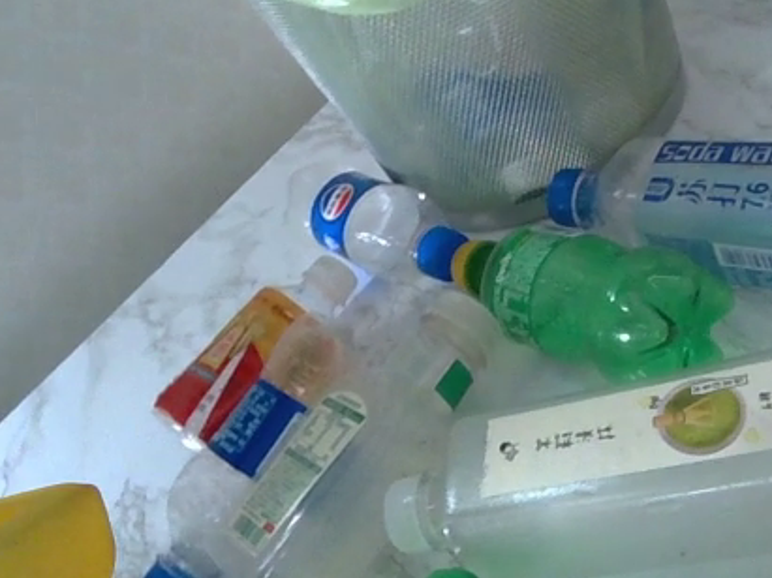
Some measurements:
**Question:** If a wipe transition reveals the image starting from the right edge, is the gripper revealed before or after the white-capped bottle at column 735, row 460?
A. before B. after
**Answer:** B. after

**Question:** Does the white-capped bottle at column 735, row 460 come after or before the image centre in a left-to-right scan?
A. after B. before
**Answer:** A. after

